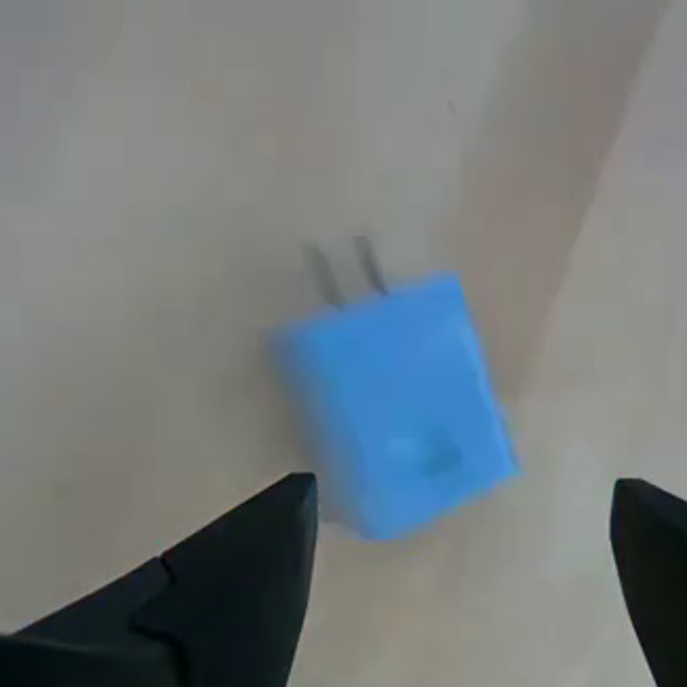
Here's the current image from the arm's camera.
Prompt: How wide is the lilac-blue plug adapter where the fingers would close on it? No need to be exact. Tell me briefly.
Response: Best guess: 0.05 meters.

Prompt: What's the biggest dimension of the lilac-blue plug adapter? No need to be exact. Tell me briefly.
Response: Estimated 0.07 meters.

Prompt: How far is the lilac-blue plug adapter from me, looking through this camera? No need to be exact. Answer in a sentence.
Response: The camera is 0.16 meters from the lilac-blue plug adapter.

